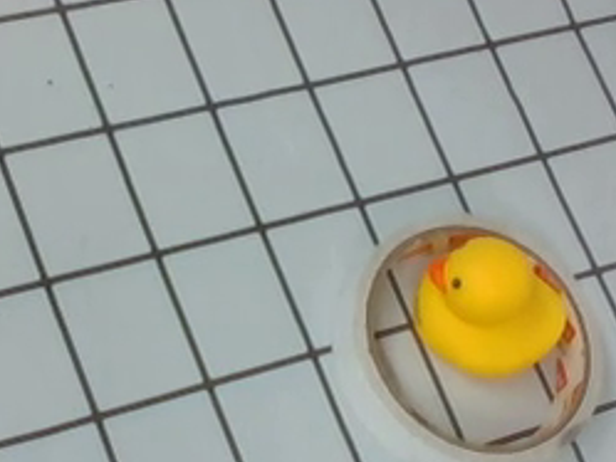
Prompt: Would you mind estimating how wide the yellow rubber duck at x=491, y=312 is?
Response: 4.8 cm

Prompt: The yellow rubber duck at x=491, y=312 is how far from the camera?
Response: 47.9 cm

